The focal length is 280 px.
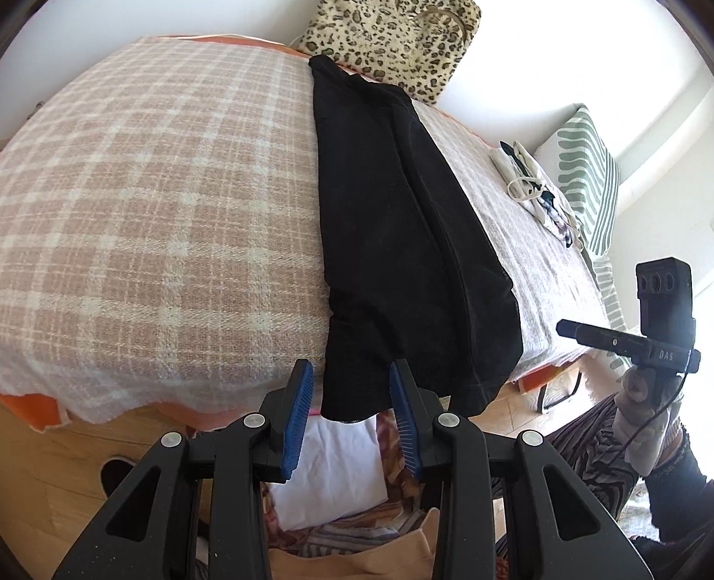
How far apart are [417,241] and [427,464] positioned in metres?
0.176

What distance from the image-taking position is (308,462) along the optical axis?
0.407 metres

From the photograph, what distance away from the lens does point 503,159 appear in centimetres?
51.8

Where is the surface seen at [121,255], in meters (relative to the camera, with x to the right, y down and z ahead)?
(-0.127, -0.019, 0.113)

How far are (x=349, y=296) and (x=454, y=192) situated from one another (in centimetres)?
22.0

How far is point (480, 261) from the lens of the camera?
0.835ft

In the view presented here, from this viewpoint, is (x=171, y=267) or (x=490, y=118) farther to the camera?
(x=490, y=118)

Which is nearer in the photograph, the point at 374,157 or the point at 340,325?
the point at 340,325

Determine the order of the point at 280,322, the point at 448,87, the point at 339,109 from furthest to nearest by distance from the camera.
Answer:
the point at 448,87
the point at 339,109
the point at 280,322

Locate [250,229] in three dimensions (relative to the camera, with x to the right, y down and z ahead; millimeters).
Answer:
(-64, -37, 161)

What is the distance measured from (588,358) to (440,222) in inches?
29.56

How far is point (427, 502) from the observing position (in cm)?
43.3

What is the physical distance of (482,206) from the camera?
354 mm

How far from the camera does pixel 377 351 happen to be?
14.8 centimetres

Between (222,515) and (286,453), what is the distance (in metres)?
0.029

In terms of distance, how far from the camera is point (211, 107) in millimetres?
205

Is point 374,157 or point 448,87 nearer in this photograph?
point 374,157

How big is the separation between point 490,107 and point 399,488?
1049 mm

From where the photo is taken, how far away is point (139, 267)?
116 millimetres

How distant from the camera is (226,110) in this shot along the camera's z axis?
0.211m

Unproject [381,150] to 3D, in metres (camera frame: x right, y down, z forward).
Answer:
(0.026, -0.145, 0.268)

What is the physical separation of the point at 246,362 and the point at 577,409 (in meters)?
1.574

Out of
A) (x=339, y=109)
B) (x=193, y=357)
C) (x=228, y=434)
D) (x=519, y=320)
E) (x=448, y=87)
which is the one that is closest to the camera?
(x=228, y=434)
